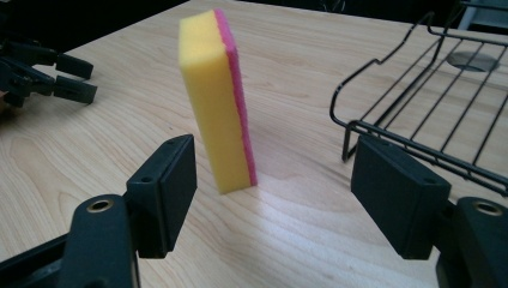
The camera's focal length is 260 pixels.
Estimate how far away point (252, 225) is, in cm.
17.7
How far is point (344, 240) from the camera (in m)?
0.162
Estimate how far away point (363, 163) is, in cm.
9.6
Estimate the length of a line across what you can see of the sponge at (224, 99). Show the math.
Physical size ≈ 2.8 cm
Edge pixels: (193, 107), (242, 95)
Size in the image = √((242 − 193)² + (107 − 95)²) = 50 px
